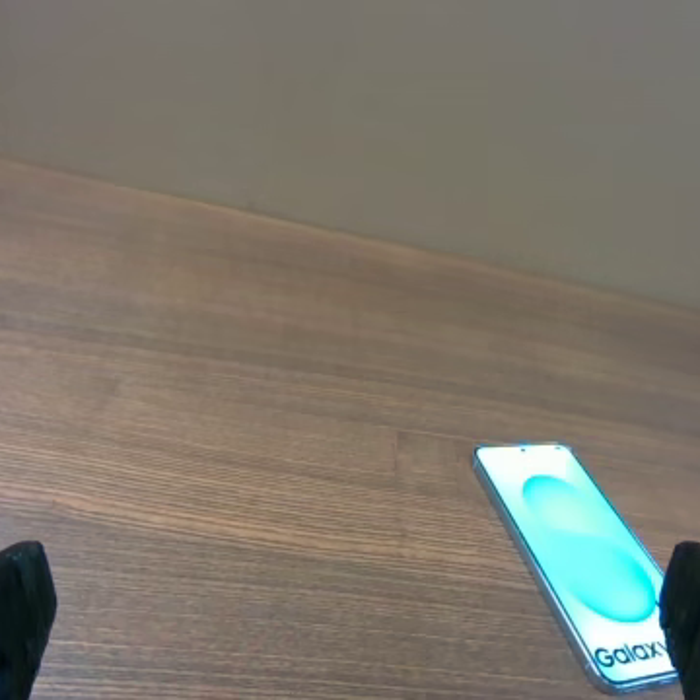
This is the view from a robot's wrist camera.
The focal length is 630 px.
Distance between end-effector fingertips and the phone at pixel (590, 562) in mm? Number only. 261
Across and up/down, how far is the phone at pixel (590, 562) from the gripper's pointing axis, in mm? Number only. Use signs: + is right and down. [115, 163]
